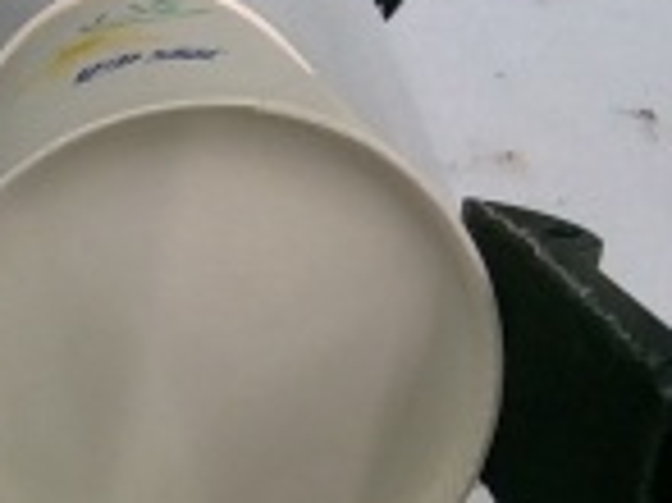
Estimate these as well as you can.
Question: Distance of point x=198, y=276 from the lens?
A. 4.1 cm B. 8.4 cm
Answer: B. 8.4 cm

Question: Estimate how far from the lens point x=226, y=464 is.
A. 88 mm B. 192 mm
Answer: A. 88 mm

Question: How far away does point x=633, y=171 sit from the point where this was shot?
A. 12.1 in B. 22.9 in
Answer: A. 12.1 in

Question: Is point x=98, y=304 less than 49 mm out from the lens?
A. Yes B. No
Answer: B. No

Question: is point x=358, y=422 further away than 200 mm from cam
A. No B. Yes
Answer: A. No

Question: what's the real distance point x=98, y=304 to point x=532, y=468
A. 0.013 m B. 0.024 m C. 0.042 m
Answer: C. 0.042 m

